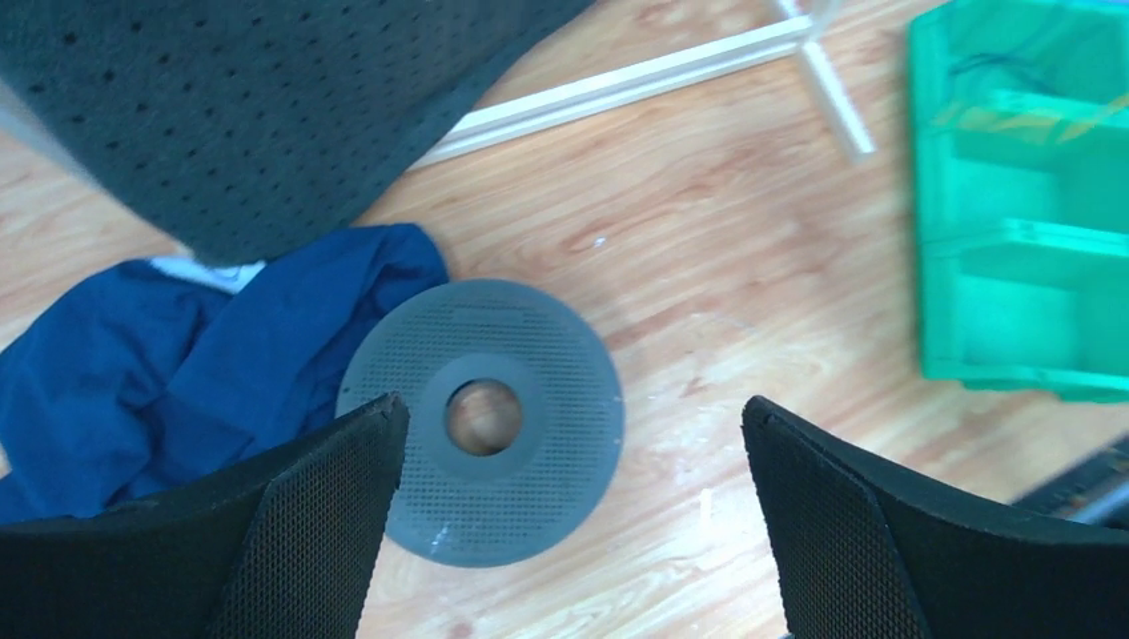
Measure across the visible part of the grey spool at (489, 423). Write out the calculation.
Real size ≈ 19.8 cm
Opposite edges: (433, 288), (542, 550)
Apparent size = √((542 - 433)² + (550 - 288)²) = 284 px
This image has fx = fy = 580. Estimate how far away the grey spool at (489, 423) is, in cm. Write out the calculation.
Depth = focal length × real size / apparent size = 580 × 19.8 / 284 = 40.4 cm
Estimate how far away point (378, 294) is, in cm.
43.3
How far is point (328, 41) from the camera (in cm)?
29.0
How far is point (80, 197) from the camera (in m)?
0.484
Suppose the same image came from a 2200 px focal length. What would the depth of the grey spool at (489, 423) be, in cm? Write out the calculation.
Depth = focal length × real size / apparent size = 2200 × 19.8 / 284 = 153.4 cm
